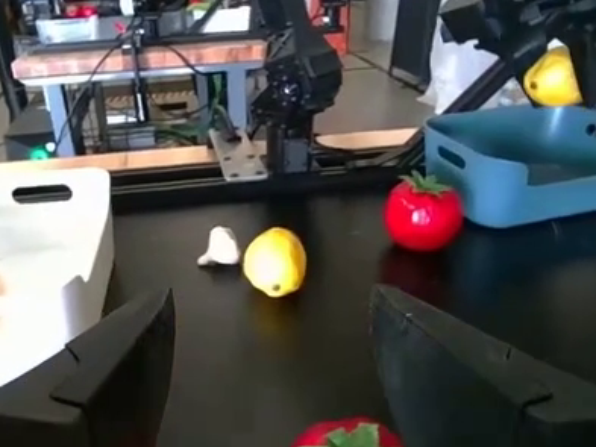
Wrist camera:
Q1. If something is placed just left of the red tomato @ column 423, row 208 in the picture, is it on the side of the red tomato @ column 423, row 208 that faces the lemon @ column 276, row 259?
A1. yes

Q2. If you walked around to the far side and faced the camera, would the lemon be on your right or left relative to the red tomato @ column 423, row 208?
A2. right

